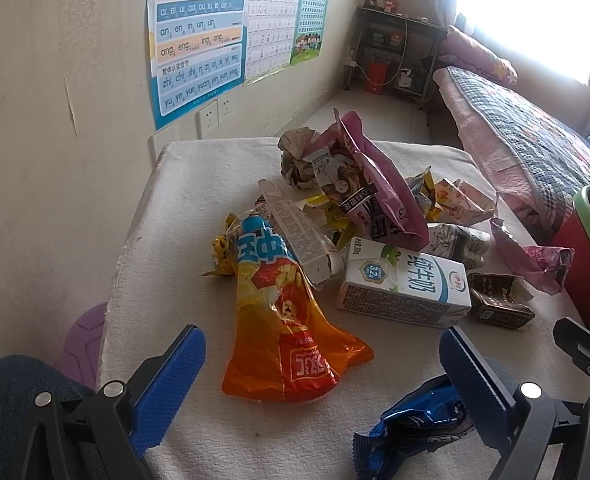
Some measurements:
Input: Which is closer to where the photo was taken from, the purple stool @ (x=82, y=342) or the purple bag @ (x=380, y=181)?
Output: the purple bag
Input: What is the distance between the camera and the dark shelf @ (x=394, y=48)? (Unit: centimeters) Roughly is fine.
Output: 192 centimeters
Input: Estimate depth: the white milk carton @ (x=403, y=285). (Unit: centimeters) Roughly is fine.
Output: 21 centimeters
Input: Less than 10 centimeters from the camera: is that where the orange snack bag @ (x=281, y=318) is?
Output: no
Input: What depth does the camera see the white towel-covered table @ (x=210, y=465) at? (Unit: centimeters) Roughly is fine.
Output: 14 centimeters
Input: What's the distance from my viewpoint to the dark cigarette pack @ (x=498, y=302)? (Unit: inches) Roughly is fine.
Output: 9 inches
